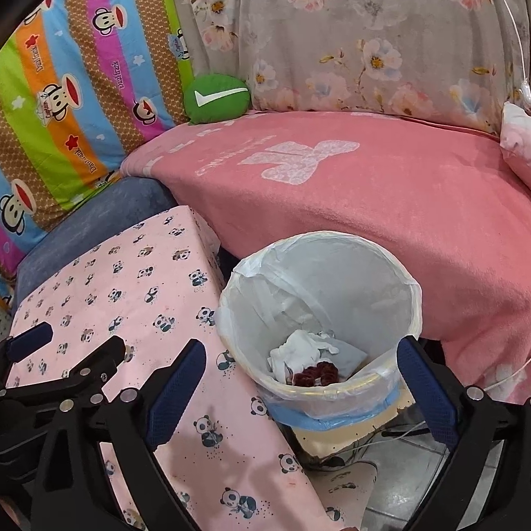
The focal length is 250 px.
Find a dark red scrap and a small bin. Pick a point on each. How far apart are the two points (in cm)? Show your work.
Dark red scrap: at (317, 373), depth: about 40.9 cm
Small bin: at (320, 310), depth: about 47.6 cm
Difference in the image plane: about 10.1 cm
Depth difference = 47.6 - 40.9 = 6.7 cm
Total distance = sqrt(difference in the image plane^2 + depth difference^2) = sqrt(10.1^2 + 6.7^2) = 12.1 cm
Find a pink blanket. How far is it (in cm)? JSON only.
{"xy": [382, 212], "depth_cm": 36.5}
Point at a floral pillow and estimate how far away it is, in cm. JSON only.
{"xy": [362, 61], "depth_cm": 64.8}
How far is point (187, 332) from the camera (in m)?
0.292
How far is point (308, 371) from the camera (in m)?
0.411
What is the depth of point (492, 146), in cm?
54.3
